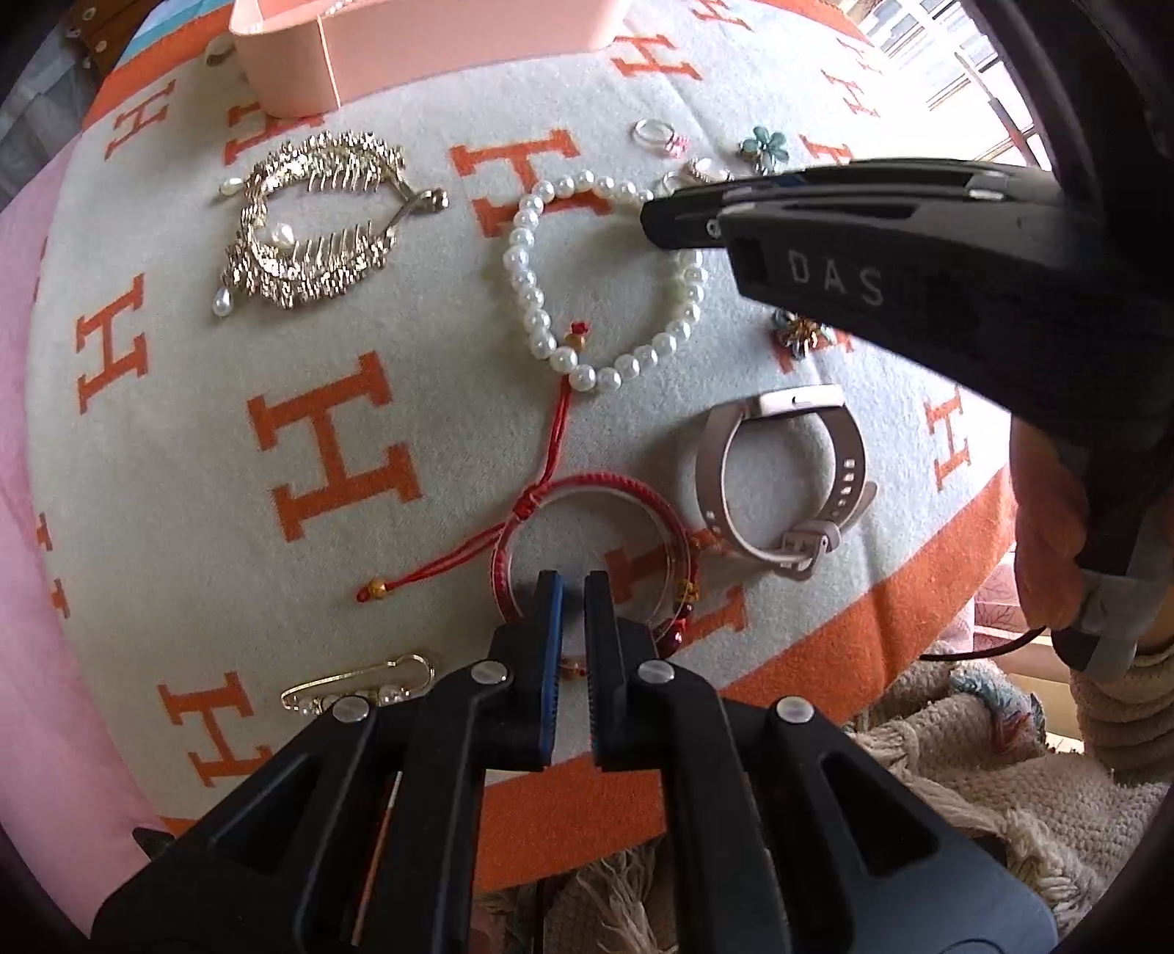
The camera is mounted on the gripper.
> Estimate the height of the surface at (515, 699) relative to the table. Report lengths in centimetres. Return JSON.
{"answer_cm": 5.5}
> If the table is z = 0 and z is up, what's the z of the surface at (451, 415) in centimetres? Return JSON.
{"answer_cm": 0.0}
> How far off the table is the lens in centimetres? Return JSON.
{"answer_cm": 13.0}
